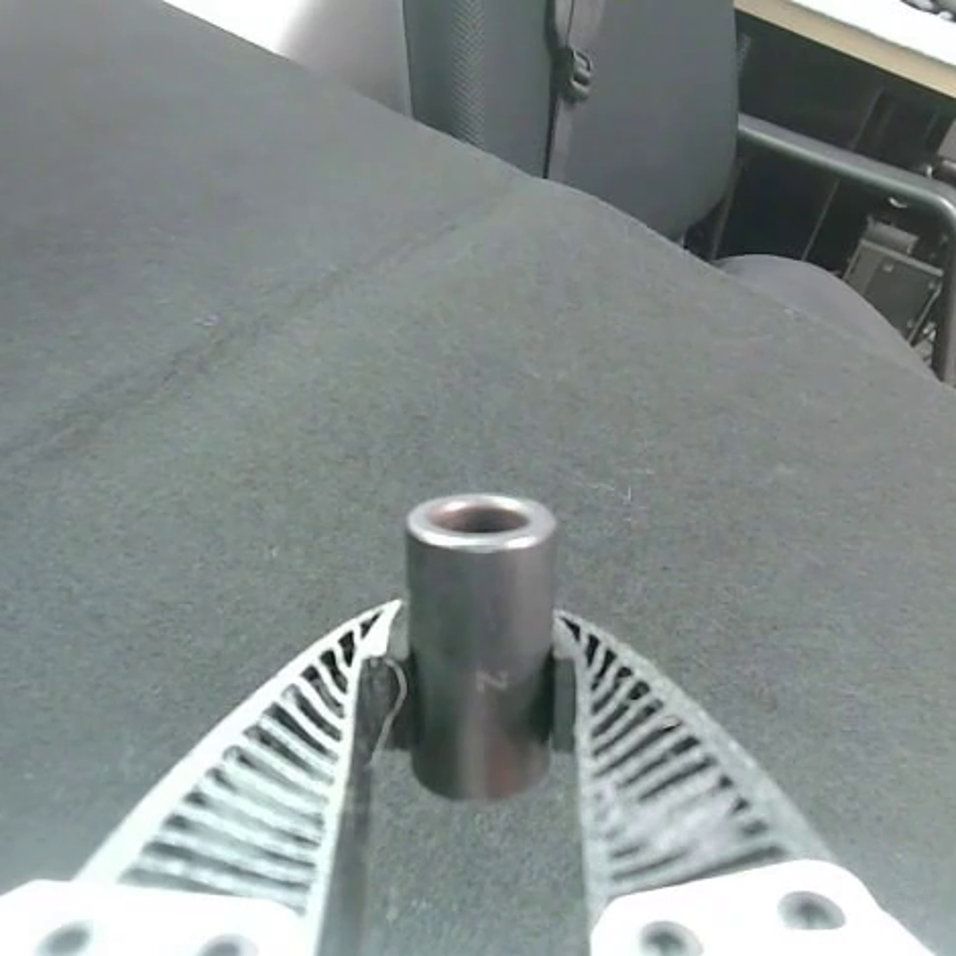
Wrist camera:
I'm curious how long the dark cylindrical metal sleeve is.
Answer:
0.040 m
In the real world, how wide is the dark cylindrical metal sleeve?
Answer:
0.018 m
